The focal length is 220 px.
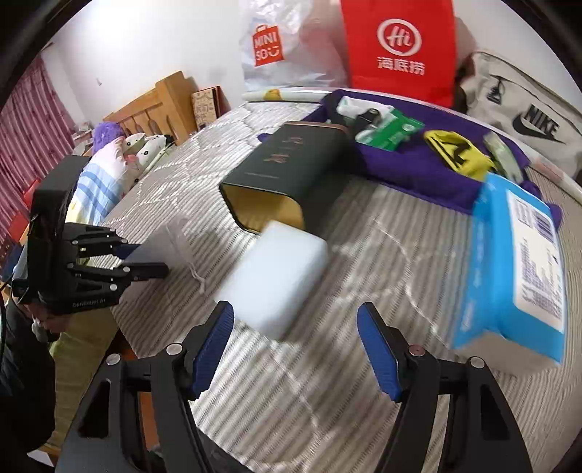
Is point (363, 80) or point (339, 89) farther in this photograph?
point (363, 80)

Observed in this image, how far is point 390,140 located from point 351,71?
279 millimetres

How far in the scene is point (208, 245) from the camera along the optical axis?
222 mm

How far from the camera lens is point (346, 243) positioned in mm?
196

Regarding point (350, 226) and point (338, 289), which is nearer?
point (338, 289)

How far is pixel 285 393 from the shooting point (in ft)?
0.435

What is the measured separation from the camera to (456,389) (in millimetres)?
57

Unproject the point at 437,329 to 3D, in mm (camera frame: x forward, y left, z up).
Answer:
(137, -107, -62)

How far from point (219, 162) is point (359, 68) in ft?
1.185

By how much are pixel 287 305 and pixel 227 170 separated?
0.777 feet

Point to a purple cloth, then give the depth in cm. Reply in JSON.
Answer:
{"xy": [411, 163], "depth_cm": 19.4}

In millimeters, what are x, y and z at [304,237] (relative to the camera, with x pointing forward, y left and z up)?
(163, -6, 8)

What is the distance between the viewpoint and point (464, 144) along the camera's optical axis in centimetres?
22.3

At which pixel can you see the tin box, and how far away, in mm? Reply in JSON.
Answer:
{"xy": [291, 178], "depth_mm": 159}

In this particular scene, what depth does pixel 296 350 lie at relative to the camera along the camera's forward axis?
15.0 centimetres

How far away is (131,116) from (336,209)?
1529 mm

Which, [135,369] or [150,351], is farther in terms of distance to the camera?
[150,351]

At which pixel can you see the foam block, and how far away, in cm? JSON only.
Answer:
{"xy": [276, 276], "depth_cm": 15.1}

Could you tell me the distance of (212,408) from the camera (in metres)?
0.129

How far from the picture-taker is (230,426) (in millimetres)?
119

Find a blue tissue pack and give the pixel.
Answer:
(516,265)
